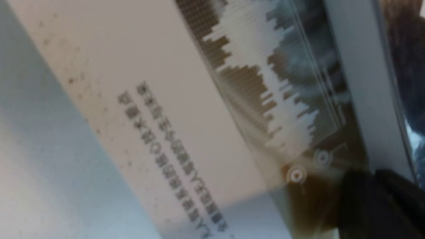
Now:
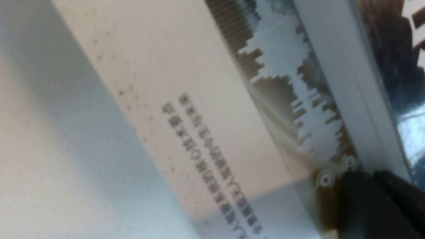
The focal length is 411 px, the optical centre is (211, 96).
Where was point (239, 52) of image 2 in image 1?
[203, 40]
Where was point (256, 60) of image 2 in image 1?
[223, 48]
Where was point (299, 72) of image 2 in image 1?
[269, 62]
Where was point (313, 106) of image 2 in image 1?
[284, 99]
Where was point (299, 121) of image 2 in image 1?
[269, 114]
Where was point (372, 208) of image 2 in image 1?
on the gripper
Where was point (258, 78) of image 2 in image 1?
[225, 68]
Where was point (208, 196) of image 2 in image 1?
[169, 192]
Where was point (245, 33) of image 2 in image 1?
[210, 19]
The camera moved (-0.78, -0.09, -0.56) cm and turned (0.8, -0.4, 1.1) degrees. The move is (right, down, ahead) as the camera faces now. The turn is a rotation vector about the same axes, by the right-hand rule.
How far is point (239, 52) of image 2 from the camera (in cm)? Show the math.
In image 1: (203, 40)
Lens distortion: small
Without the rotation = (203, 40) rotated by (-0.8, 0.4, -1.1) degrees = (205, 46)
Disparity in x = 205 - 239 = -34 px
Pixels from centre = 205 - 211 = -6 px
Depth = (focal length * move right - pixels from centre * move ahead) / disparity = (411 * (-0.78) - (-6) * (-0.56)) / (-34) = (-320.58 - 3.36) / (-34) = -323.94 / (-34) = 9.5 cm
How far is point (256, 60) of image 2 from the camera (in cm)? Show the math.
In image 1: (223, 48)
Lens distortion: small
Without the rotation = (223, 48) rotated by (-0.8, 0.4, -1.1) degrees = (225, 54)
Disparity in x = 225 - 256 = -31 px
Pixels from centre = 225 - 211 = 14 px
Depth = (focal length * move right - pixels from centre * move ahead) / disparity = (411 * (-0.78) - 14 * (-0.56)) / (-31) = (-320.58 - (-7.84)) / (-31) = -312.74 / (-31) = 10.1 cm
